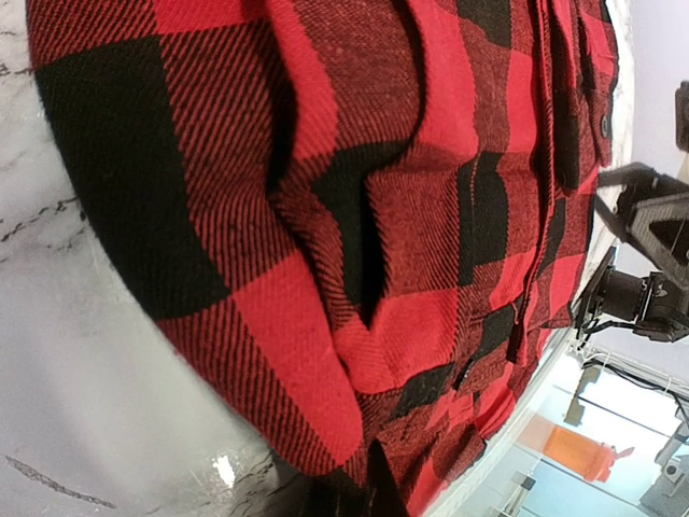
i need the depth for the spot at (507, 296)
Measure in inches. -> About 5 inches.
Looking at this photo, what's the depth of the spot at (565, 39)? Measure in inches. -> About 4 inches.
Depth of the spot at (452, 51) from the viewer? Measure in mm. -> About 69 millimeters.
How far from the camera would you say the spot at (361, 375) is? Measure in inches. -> About 3 inches.
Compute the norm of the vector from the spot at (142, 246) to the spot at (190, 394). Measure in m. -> About 0.03 meters.
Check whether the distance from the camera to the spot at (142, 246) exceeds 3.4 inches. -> Nope.
